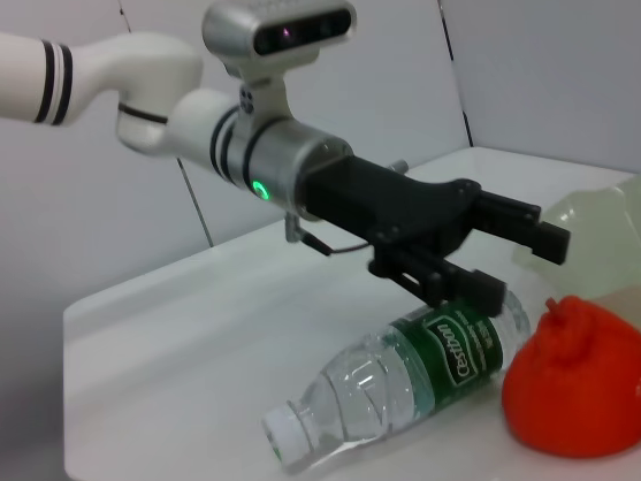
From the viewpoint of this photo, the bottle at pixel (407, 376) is 41.1cm away.
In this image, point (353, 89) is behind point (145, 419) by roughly 37.6cm.
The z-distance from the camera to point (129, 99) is 49.7cm.
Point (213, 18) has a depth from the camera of 39.0cm.
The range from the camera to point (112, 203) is 85.9cm.
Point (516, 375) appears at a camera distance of 38.4cm.
